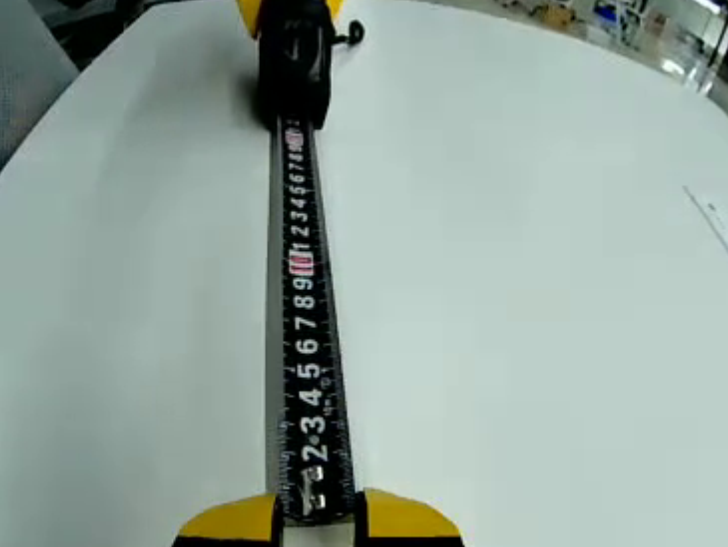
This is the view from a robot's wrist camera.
- What is the true 3D distance from the point at <334, 370> to the point at <547, 164>? Answer in millimetres. Roughly is fine.
- ~226 millimetres.
- Which is closer: the point at <20, 386>, the point at <547, 164>?
- The point at <20, 386>.
- Find the distance between the point at <152, 382> and the camera. Answer in millimetres. Roughly is fine.
- ~141 millimetres.
- Identify the one closer to the camera: the point at <425, 86> or the point at <641, 220>.
- The point at <641, 220>.
